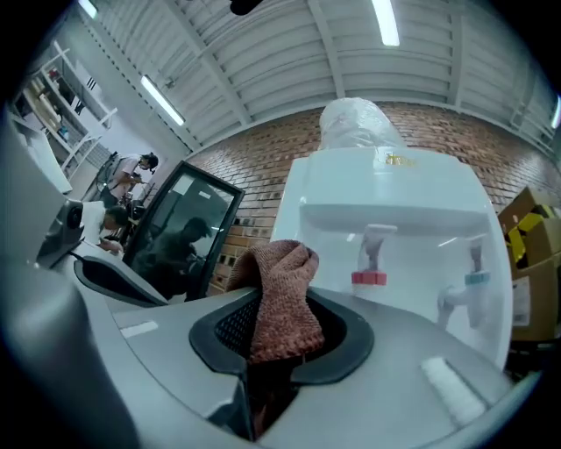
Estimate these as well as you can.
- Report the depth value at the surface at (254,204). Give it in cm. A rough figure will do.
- It's about 80 cm away.
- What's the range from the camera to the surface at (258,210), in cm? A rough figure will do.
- It's about 77 cm away.
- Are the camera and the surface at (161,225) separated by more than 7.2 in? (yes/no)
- Yes.
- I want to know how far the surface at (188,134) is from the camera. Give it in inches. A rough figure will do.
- It's roughly 92 in from the lens.
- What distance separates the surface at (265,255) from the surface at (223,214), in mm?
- 572 mm
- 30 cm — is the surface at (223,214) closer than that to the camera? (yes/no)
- No.
